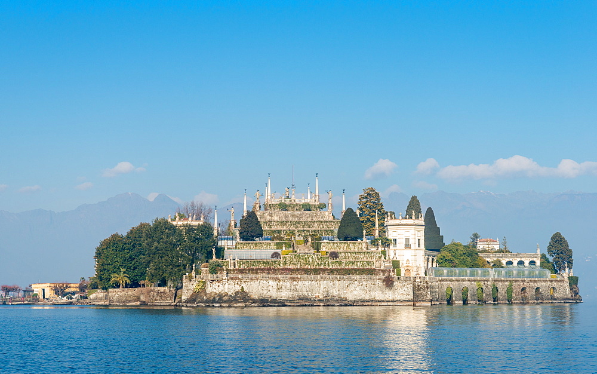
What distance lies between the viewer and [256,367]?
64.1 m

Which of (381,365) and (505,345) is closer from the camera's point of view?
(381,365)

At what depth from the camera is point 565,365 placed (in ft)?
216

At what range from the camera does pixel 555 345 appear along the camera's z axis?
78000 millimetres

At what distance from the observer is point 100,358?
70.3 m

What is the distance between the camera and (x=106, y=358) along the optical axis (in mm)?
70250

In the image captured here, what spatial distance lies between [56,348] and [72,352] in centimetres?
461

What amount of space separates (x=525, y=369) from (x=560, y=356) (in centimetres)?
890

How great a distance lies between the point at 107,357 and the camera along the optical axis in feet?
232

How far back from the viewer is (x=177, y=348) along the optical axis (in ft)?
247

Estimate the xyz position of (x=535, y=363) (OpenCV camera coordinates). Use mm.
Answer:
(19988, 14896, 66562)

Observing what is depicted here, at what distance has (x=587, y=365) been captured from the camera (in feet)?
216

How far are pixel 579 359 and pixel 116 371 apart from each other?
3971 centimetres

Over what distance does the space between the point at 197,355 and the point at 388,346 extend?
18651 millimetres

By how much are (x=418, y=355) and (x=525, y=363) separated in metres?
9.45

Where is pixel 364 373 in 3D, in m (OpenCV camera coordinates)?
(5.16, 14.59, 61.66)

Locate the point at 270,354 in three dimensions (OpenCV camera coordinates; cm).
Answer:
(-247, 1492, 7025)

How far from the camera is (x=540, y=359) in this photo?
68438mm

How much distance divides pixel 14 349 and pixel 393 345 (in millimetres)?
37197
